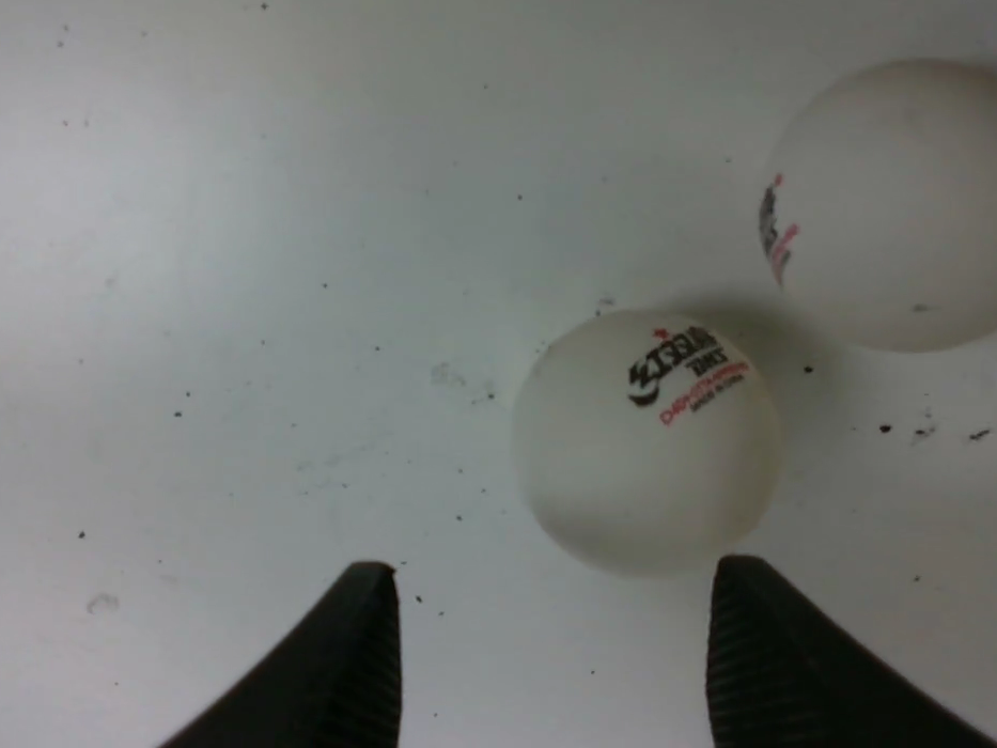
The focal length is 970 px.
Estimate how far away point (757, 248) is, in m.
0.158
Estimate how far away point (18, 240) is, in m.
0.171
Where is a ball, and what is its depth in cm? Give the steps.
Pixel: (917, 199)
Opposite edges: (916, 61), (916, 351)
Apparent size = 351 − 61 = 290 px
Actual size ≈ 3.8 cm
Depth = focal length × actual size / apparent size = 970 × 3.8 / 290 = 12.7 cm
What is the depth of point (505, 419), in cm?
16.8
